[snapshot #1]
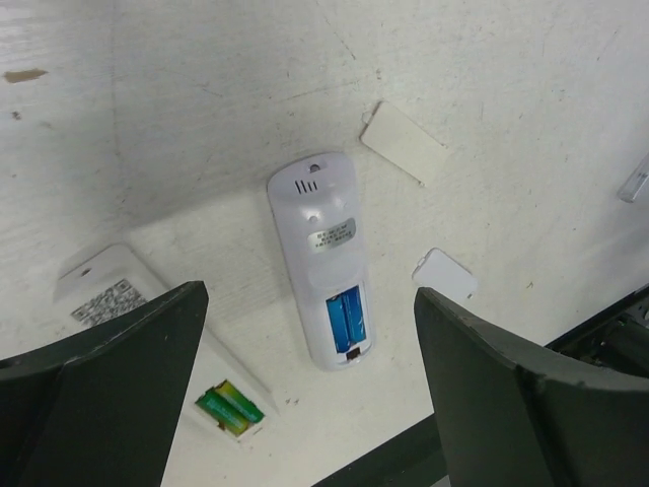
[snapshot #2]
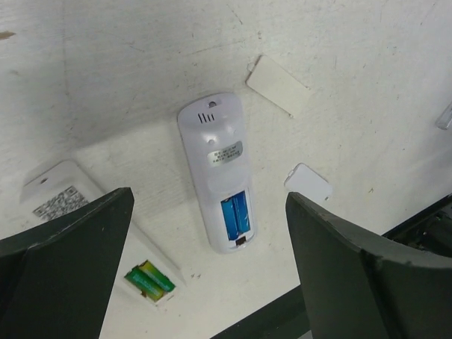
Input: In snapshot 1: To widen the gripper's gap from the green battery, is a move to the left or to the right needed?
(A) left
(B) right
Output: (B)
